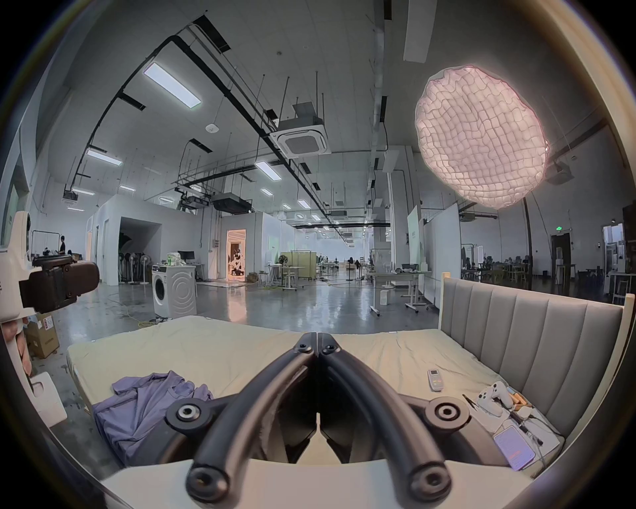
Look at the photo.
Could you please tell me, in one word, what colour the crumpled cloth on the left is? Purple
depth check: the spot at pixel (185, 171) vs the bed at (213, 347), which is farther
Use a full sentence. Between the spot at pixel (185, 171) and the bed at (213, 347), the more distant from the lens is the spot at pixel (185, 171).
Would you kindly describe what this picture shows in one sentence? A dark two-fingered gripper is in front of a bed with a padded headboard, inside a large open indoor space with a washing machine and desks in the background.
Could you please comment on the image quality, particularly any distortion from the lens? The image has strong fisheye distortion, with dark, curved edges around the frame.
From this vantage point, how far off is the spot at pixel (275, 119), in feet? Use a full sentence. The distance from the camera to the spot at pixel (275, 119) is 15.2 ft.
